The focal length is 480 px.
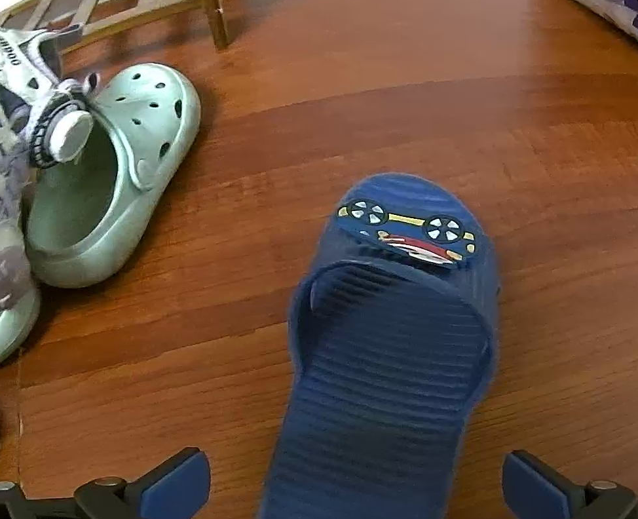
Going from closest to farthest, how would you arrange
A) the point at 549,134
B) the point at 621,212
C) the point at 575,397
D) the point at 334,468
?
the point at 334,468, the point at 575,397, the point at 621,212, the point at 549,134

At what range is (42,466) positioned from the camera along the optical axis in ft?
0.641

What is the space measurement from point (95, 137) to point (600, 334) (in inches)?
11.64

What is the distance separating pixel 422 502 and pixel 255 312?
119 millimetres

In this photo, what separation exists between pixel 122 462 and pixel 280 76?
28.2cm

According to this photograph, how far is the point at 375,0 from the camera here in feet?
1.377

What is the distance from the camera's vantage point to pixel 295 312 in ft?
0.603

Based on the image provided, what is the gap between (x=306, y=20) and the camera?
404mm

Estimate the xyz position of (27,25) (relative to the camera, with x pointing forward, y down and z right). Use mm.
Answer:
(410, -261, -310)

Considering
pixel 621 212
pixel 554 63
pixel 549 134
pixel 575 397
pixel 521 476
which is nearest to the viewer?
pixel 521 476

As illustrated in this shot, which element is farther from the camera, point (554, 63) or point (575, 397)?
point (554, 63)

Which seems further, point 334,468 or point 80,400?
point 80,400

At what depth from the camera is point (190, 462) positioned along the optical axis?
0.108m

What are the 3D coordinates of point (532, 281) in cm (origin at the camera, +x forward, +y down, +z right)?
(22.8, 0.9, 10.7)

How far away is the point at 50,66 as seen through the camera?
0.256m

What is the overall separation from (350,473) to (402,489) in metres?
0.020

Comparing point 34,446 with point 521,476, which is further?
point 34,446

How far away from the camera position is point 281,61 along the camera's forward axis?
363 millimetres

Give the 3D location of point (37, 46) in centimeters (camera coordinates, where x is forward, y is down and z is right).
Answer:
(22.7, -12.7, -16.1)

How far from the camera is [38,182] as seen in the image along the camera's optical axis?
25.2 centimetres

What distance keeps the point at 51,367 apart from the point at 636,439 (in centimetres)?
29.2

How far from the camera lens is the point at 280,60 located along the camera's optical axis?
0.365 metres

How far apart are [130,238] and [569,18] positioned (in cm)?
43.9
